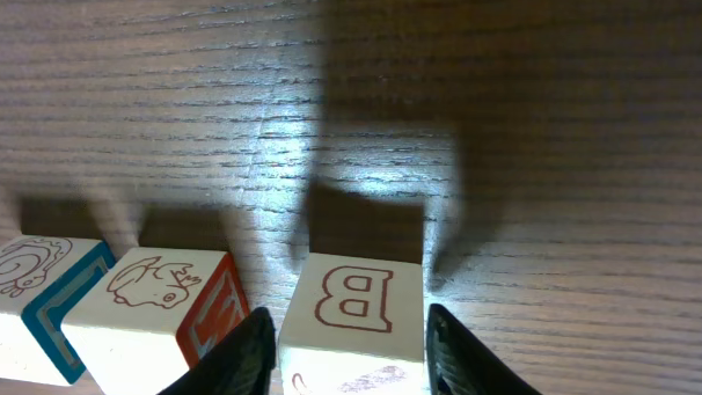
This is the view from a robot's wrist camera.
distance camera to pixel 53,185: 10 centimetres.
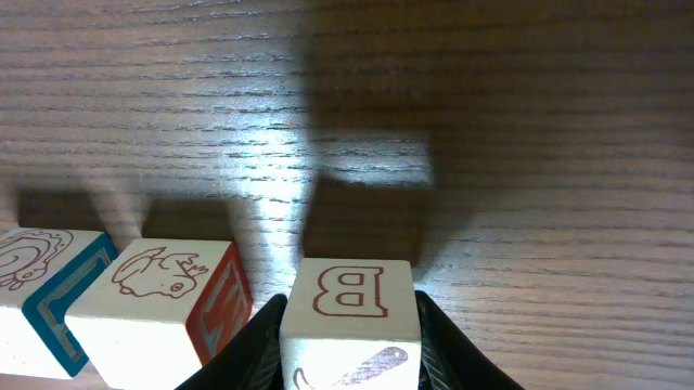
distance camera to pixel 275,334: 8 centimetres.
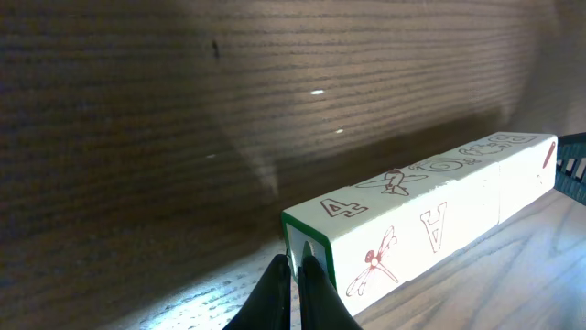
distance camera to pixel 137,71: 8 centimetres.
